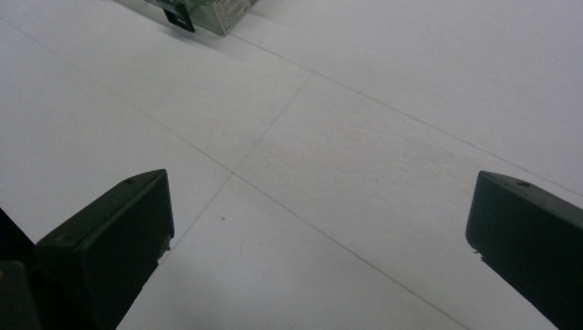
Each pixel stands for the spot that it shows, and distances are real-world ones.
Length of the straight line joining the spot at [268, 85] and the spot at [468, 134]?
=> About 13.4 centimeters
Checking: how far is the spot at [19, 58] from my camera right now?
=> About 26.3 centimeters
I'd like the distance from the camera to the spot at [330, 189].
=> About 17.9 centimeters
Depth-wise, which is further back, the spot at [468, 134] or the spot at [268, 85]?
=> The spot at [268, 85]
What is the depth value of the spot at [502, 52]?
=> About 20.2 centimeters
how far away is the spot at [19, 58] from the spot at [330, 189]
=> About 29.7 centimeters
